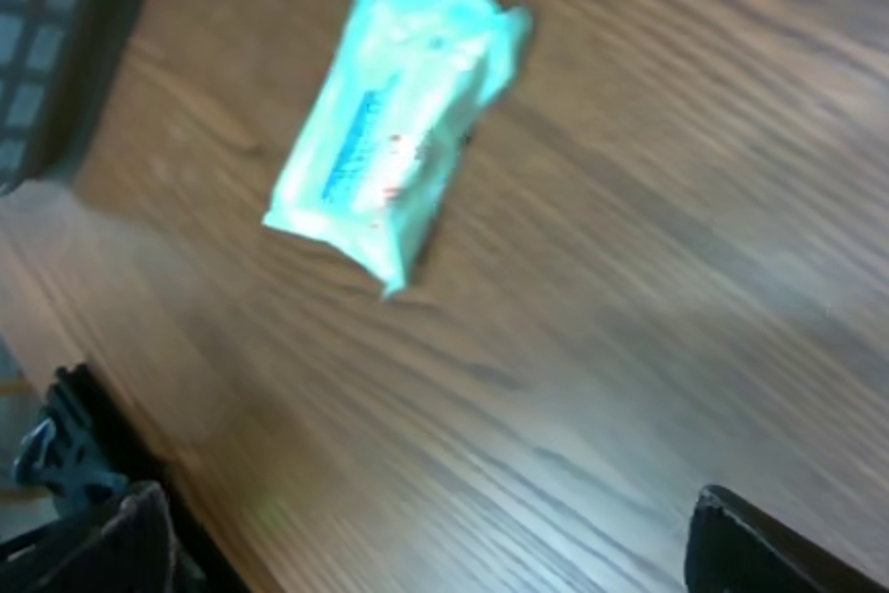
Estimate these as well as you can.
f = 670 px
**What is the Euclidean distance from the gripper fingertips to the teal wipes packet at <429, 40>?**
I estimate 205 mm.

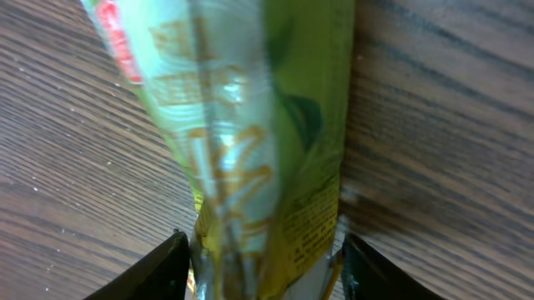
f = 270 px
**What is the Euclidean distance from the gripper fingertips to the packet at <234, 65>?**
I estimate 63 mm.

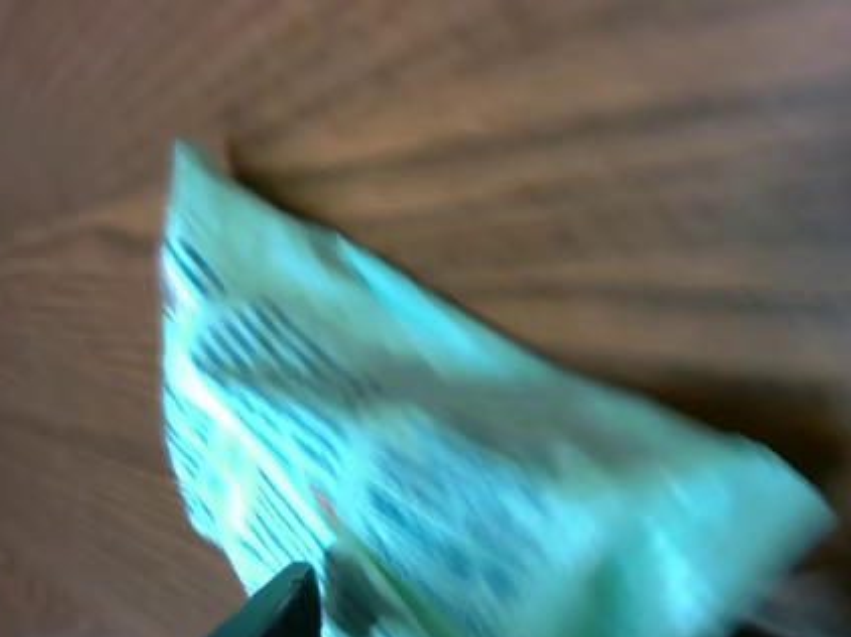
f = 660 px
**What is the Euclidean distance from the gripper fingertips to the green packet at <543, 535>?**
I estimate 24 mm.

